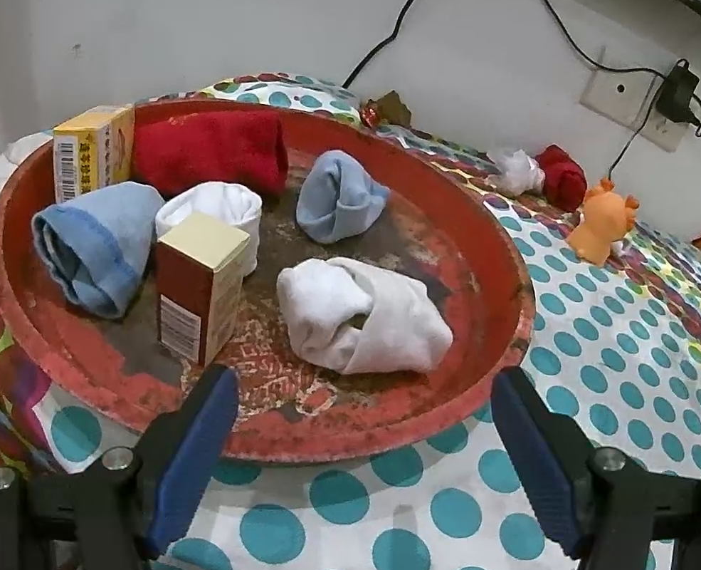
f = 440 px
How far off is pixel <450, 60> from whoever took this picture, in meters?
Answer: 0.478 m
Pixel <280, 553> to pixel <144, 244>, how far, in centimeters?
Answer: 15.9 cm
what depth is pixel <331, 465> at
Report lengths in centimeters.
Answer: 17.6 cm
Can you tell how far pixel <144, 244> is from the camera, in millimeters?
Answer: 207 mm
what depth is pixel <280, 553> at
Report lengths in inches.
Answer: 5.5 in
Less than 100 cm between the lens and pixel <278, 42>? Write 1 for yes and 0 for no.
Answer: 1
